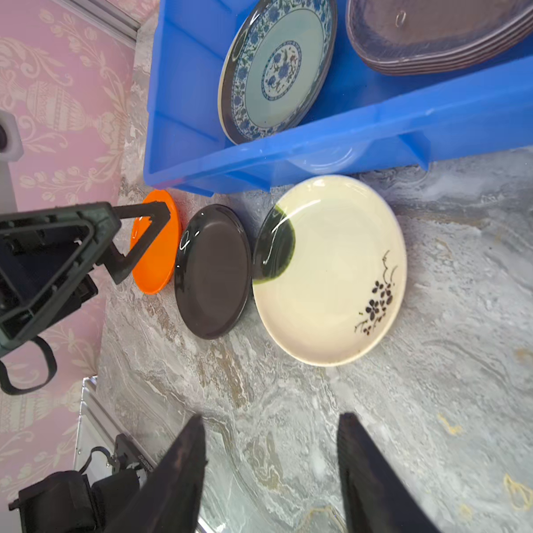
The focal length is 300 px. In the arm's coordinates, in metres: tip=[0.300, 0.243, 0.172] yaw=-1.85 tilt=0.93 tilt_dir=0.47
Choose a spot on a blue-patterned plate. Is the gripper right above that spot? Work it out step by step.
Blue-patterned plate: at (280, 50)
Spot straight below the gripper: (421, 368)
Error right in the image ≈ -0.104 m
Error up in the image ≈ 0.282 m
Image right, in the arm's axes = (cos(yaw), sin(yaw)) = (cos(-1.85), sin(-1.85)) = (-0.276, -0.961)
Image up, in the arm's axes = (-sin(yaw), cos(yaw)) = (0.961, -0.276)
Move = error right × image right + error up × image up = -0.104 × (-0.276, -0.961) + 0.282 × (0.961, -0.276) = (0.300, 0.022) m
Goal = tip + move = (0.300, 0.243) + (0.300, 0.022) = (0.600, 0.265) m
Length of the move = √(0.300² + 0.022²) = 0.301 m
Lined up (within 0.02 m)? 0.301 ≥ 0.02, so no
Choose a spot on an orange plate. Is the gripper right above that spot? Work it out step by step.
Orange plate: at (153, 271)
Spot straight below the gripper: (421, 368)
Error right in the image ≈ -0.369 m
Error up in the image ≈ 0.095 m
Image right, in the arm's axes = (cos(yaw), sin(yaw)) = (cos(-1.85), sin(-1.85)) = (-0.276, -0.961)
Image up, in the arm's axes = (-sin(yaw), cos(yaw)) = (0.961, -0.276)
Move = error right × image right + error up × image up = -0.369 × (-0.276, -0.961) + 0.095 × (0.961, -0.276) = (0.193, 0.328) m
Goal = tip + move = (0.300, 0.243) + (0.193, 0.328) = (0.493, 0.571) m
Length of the move = √(0.193² + 0.328²) = 0.381 m
Lined up (within 0.02 m)? 0.381 ≥ 0.02, so no
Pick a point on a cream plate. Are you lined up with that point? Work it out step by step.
Cream plate: at (331, 250)
Spot straight below the gripper: (421, 368)
Error right in the image ≈ -0.067 m
Error up in the image ≈ 0.087 m
Image right, in the arm's axes = (cos(yaw), sin(yaw)) = (cos(-1.85), sin(-1.85)) = (-0.276, -0.961)
Image up, in the arm's axes = (-sin(yaw), cos(yaw)) = (0.961, -0.276)
Move = error right × image right + error up × image up = -0.067 × (-0.276, -0.961) + 0.087 × (0.961, -0.276) = (0.102, 0.040) m
Goal = tip + move = (0.300, 0.243) + (0.102, 0.040) = (0.402, 0.283) m
Length of the move = √(0.102² + 0.040²) = 0.110 m
Lined up (within 0.02 m)? 0.110 ≥ 0.02, so no
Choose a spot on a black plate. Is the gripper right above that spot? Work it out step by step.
Black plate: at (212, 274)
Spot straight below the gripper: (421, 368)
Error right in the image ≈ -0.226 m
Error up in the image ≈ 0.079 m
Image right, in the arm's axes = (cos(yaw), sin(yaw)) = (cos(-1.85), sin(-1.85)) = (-0.276, -0.961)
Image up, in the arm's axes = (-sin(yaw), cos(yaw)) = (0.961, -0.276)
Move = error right × image right + error up × image up = -0.226 × (-0.276, -0.961) + 0.079 × (0.961, -0.276) = (0.138, 0.195) m
Goal = tip + move = (0.300, 0.243) + (0.138, 0.195) = (0.438, 0.438) m
Length of the move = √(0.138² + 0.195²) = 0.239 m
Lined up (within 0.02 m)? 0.239 ≥ 0.02, so no
